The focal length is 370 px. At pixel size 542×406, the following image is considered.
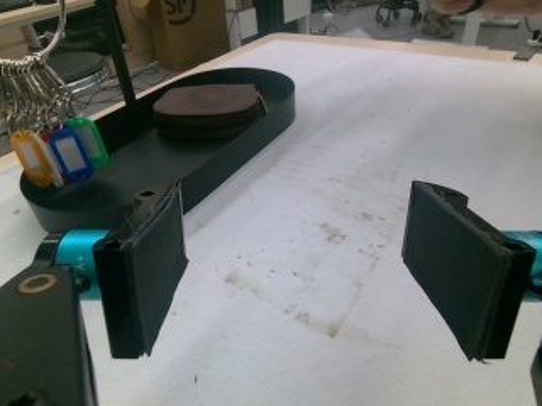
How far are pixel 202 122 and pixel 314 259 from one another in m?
0.20

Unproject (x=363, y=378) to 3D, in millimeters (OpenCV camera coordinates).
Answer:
(44, 83, 174)

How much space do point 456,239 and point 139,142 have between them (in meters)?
0.35

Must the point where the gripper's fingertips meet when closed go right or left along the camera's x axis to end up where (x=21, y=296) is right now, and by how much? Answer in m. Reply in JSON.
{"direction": "left", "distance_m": 0.051}

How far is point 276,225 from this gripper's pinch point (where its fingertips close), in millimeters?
151

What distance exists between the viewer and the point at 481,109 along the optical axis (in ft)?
1.26

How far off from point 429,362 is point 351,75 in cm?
40.1

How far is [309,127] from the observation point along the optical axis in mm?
381

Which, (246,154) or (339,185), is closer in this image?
(339,185)

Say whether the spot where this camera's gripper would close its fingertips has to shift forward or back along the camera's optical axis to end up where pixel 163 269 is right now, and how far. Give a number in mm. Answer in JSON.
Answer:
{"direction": "back", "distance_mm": 24}

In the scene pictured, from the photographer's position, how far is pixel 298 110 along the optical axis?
0.42 meters

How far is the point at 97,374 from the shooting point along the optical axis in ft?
0.60

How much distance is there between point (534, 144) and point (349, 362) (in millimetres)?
273

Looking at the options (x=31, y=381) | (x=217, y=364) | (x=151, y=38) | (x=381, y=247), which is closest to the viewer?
(x=31, y=381)

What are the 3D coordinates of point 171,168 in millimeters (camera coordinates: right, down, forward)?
(-91, -32, 337)

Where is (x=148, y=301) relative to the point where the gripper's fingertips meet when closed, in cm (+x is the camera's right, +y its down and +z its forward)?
(-3.4, 1.4, -3.4)

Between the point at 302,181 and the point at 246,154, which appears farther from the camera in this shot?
the point at 246,154

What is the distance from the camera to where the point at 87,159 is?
0.29 metres

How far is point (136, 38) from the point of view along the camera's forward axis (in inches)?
101.82

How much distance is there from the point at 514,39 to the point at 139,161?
9.958 ft

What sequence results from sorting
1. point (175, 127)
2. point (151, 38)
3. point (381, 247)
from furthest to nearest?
point (151, 38), point (175, 127), point (381, 247)

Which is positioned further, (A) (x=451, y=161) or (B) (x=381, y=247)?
(A) (x=451, y=161)

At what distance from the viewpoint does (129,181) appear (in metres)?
0.33

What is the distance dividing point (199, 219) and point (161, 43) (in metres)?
2.59

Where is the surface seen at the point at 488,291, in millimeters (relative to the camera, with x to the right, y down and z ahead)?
(44, 18, 74)

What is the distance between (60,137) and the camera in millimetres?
275

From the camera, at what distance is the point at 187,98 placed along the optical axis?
390 mm
